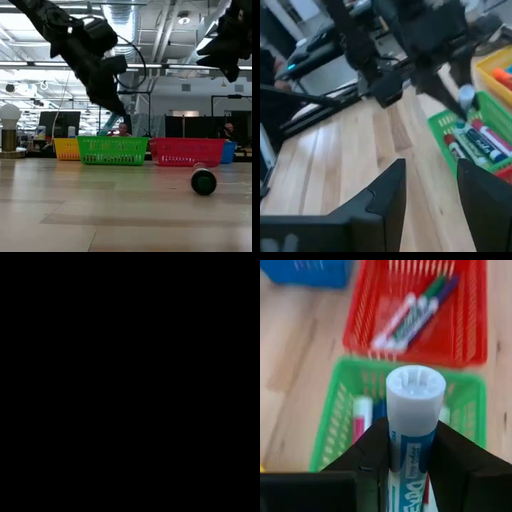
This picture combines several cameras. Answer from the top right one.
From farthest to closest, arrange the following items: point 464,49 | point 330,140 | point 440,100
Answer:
point 330,140 > point 440,100 > point 464,49

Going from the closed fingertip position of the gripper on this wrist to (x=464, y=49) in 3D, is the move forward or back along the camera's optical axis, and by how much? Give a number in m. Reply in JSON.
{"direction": "forward", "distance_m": 0.149}

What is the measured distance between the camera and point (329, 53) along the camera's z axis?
109.7 cm

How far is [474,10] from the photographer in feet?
1.654

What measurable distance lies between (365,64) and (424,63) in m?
0.414

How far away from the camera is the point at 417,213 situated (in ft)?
1.119

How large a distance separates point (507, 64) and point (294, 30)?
15.087ft

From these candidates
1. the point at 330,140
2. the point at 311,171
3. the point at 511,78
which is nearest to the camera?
the point at 511,78

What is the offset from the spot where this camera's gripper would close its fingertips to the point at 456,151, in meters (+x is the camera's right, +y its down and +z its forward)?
(0.092, 0.023, 0.252)

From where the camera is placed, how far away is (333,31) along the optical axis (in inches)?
43.72

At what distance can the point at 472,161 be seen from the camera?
0.335 m

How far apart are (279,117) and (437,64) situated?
0.632 metres

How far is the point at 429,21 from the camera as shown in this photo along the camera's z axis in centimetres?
23.0

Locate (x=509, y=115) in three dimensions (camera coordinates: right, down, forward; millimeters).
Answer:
(177, -16, 307)

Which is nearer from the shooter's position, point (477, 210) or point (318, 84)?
point (477, 210)

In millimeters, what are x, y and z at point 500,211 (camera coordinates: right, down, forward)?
(33, 25, 62)

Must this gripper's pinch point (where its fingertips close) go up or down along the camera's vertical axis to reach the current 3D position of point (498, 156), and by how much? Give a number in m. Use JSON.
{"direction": "down", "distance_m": 0.025}

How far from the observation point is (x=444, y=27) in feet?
0.766

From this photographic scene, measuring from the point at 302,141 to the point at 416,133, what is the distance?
385 millimetres

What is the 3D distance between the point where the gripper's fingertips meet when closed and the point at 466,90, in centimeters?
18.9

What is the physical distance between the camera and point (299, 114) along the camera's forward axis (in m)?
0.798

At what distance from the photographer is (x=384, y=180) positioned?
8.2 cm

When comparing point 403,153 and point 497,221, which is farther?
point 403,153

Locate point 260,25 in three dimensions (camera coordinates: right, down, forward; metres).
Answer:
(-2.004, -1.625, 3.878)

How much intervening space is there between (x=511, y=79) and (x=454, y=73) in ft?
0.602

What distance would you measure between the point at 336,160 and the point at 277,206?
16.0cm

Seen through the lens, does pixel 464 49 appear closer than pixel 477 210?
No
